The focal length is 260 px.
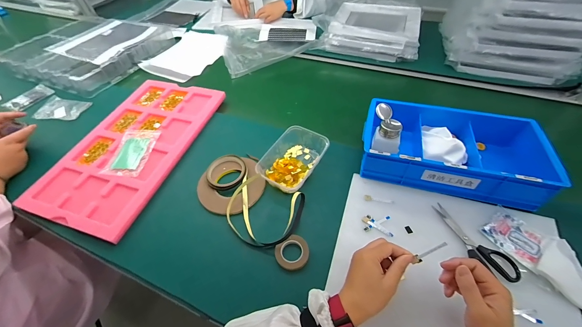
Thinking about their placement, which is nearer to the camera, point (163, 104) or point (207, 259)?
point (207, 259)

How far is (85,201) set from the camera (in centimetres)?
56.5

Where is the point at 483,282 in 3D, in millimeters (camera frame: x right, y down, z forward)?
(258, 160, 342)

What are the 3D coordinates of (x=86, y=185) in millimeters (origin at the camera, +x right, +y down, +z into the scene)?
(-473, 52, 591)

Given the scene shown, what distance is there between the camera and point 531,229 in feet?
1.476

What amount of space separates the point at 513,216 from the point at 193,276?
1.992ft

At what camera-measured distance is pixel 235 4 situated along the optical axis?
44.02 inches

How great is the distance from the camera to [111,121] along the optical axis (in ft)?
2.377

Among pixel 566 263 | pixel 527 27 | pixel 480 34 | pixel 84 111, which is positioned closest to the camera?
pixel 566 263

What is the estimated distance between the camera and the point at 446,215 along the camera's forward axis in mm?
487

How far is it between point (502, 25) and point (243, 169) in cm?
74.4

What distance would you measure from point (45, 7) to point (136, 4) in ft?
1.475

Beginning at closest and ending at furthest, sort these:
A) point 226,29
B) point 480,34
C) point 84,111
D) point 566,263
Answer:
point 566,263 → point 480,34 → point 84,111 → point 226,29

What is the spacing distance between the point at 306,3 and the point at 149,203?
1.019m

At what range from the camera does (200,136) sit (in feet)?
2.260

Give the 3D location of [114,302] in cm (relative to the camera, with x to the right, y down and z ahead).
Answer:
(-72.3, 56.7, 104.5)

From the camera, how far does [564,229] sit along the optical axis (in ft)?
1.476

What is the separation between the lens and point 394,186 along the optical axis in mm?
541

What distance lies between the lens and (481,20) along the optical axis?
27.01 inches

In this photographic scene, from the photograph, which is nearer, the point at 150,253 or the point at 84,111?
the point at 150,253

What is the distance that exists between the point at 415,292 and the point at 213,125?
60.1 centimetres

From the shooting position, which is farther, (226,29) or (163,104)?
(226,29)

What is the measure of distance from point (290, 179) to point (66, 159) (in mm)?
576
